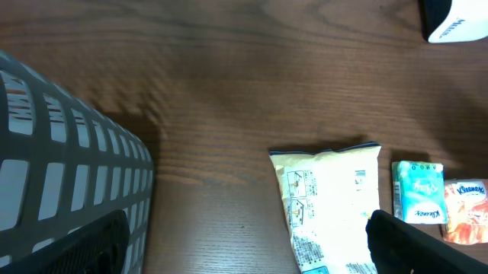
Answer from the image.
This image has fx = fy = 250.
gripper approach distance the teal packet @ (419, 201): 16 cm
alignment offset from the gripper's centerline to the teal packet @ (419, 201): right by 21 cm and down by 12 cm
